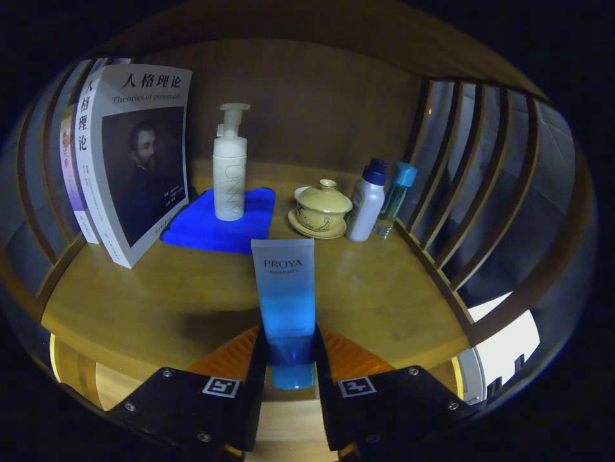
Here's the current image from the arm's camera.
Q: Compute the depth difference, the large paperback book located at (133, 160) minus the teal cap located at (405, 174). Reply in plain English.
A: Close to -126 mm.
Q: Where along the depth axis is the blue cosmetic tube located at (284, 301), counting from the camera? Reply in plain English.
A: 105 mm.
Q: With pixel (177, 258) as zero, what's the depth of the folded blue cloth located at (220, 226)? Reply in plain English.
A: The folded blue cloth located at (220, 226) is farther by 35 mm.
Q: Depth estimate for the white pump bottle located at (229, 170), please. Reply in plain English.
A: About 231 mm from the camera.
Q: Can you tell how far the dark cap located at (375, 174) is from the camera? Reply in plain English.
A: It's 252 mm away.
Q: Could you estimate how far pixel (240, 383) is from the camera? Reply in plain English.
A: 56 mm.
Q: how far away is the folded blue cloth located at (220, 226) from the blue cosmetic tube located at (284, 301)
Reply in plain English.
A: roughly 180 mm
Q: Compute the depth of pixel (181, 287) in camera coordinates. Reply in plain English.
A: About 181 mm from the camera.
